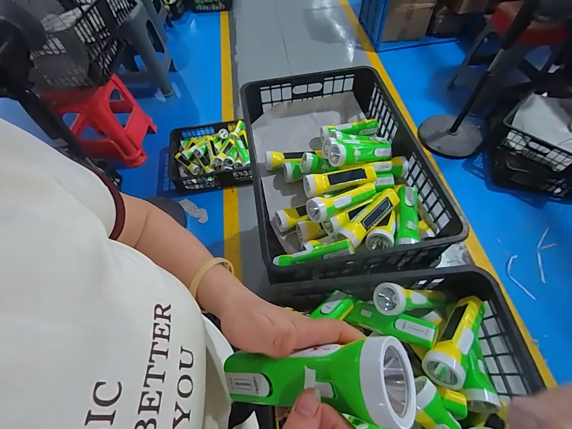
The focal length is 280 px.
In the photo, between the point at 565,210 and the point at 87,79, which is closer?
the point at 87,79

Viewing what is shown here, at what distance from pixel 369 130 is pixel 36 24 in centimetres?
103.0

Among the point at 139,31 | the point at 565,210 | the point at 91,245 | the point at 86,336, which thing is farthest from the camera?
the point at 139,31

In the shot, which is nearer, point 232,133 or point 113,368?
point 113,368

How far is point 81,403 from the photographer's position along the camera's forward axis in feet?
0.460

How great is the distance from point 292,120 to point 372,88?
26.8 cm

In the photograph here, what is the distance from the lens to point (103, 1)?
1.476 metres

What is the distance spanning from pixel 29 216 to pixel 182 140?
1.790 metres

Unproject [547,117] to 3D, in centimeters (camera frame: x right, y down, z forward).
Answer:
(159.5, -59.6, 169.8)

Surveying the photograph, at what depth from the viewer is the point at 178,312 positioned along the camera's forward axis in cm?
20.3

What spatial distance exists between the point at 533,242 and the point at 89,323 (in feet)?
6.238

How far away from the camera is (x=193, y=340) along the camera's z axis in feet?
0.675

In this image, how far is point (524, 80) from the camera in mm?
1837

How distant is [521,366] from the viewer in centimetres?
42.3

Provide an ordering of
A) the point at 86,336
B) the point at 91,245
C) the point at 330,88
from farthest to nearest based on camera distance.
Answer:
the point at 330,88
the point at 91,245
the point at 86,336

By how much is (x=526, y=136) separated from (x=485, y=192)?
347 mm

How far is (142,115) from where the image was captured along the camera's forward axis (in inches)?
74.05

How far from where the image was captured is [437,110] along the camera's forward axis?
210.8cm

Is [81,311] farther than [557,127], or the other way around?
[557,127]

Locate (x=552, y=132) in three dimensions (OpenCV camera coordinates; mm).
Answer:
(1569, -482, 1635)

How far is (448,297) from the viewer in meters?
0.557

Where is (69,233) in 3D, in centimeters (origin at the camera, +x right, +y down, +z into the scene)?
(-13.4, 1.2, 17.2)

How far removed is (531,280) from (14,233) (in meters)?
1.819
